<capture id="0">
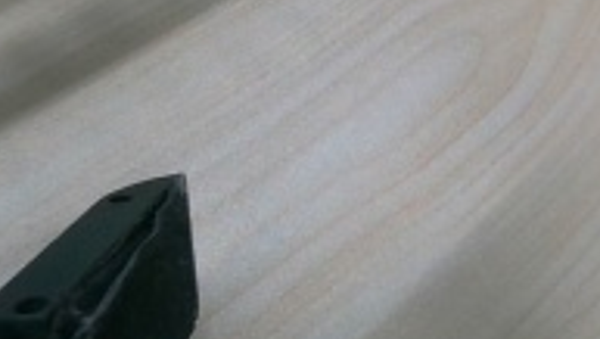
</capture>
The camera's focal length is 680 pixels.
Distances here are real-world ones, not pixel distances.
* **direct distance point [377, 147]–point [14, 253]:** 7 centimeters.
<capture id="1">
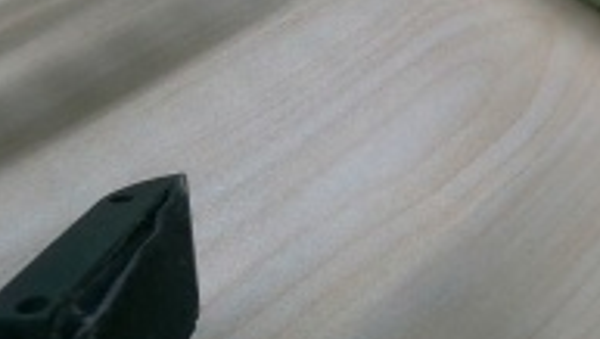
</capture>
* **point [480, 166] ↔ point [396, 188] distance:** 2 centimeters.
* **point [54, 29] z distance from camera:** 14 centimeters.
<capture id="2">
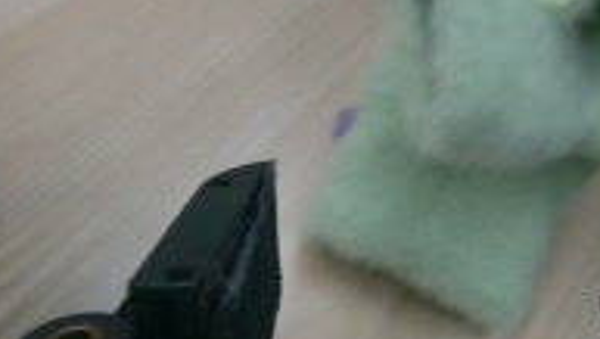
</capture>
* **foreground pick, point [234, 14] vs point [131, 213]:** Point [131, 213].
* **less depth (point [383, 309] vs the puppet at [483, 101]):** The puppet at [483, 101].
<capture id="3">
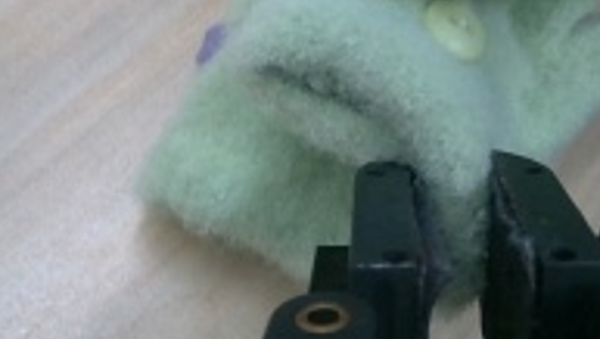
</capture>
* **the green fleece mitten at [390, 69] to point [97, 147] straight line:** 8 centimeters.
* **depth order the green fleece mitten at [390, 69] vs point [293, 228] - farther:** Point [293, 228].
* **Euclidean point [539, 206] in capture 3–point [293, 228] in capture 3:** 5 centimeters.
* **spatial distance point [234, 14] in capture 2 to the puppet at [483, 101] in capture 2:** 12 centimeters.
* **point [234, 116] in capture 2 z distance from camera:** 20 centimeters.
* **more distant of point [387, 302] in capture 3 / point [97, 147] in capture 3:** Point [97, 147] in capture 3.
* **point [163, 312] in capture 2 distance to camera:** 7 centimeters.
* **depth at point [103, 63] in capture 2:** 21 centimeters.
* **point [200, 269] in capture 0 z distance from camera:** 12 centimeters.
